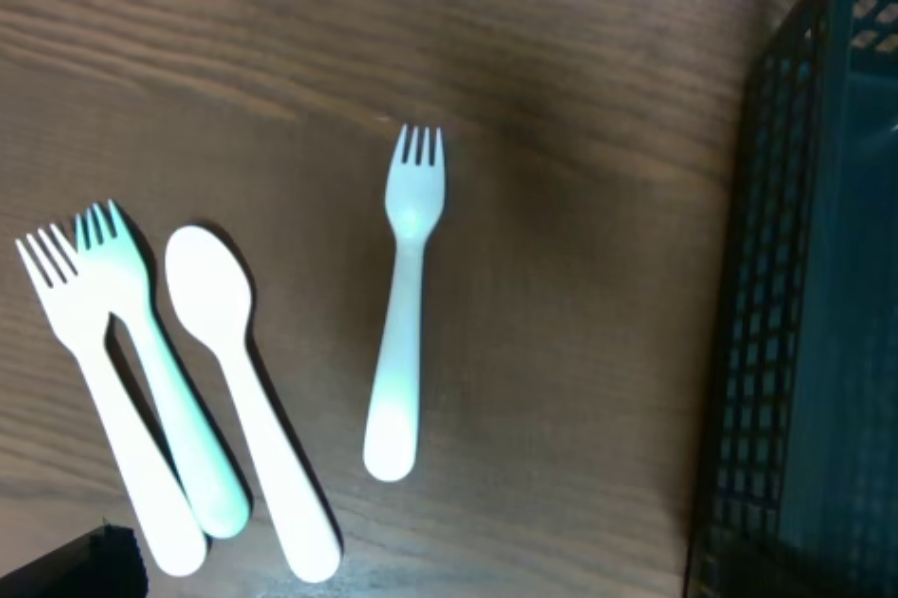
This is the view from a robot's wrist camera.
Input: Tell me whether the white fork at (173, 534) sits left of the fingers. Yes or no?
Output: yes
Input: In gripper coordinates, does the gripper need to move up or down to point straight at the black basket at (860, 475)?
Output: down
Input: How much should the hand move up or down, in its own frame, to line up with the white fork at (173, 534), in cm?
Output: down by 11.3 cm
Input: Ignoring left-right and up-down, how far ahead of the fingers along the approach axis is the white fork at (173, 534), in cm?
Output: around 12.4 cm
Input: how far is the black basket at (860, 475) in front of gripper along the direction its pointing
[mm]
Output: around 144 mm
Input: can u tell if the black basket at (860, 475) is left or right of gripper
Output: right
